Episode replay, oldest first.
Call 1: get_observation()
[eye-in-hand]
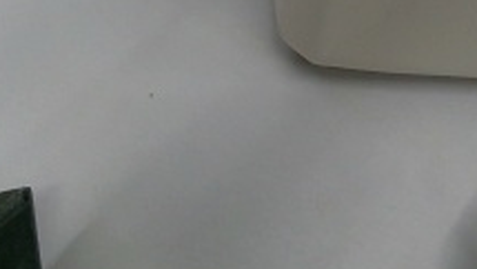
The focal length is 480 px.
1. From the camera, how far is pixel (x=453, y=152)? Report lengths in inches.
Maybe 4.5 in.
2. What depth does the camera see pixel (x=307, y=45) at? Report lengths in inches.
4.6 in, roughly.
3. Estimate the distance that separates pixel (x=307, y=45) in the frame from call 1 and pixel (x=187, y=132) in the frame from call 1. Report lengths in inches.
approx 1.4 in
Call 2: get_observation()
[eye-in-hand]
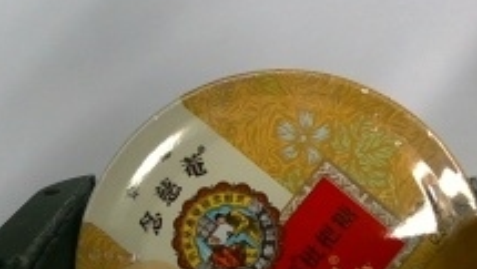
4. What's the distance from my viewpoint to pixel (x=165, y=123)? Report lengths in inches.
2.8 in, roughly.
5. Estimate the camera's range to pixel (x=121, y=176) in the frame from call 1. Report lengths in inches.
4.2 in, roughly.
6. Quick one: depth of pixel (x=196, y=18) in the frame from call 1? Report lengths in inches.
Its depth is about 5.2 in.
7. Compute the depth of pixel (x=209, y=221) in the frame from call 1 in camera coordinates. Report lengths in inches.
4.1 in, roughly.
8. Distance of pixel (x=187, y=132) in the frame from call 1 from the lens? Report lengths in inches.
Close to 4.5 in.
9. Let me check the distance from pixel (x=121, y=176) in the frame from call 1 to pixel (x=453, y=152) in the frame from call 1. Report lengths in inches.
roughly 3.0 in
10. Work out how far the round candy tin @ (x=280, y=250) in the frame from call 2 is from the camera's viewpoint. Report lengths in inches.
Maybe 2.7 in.
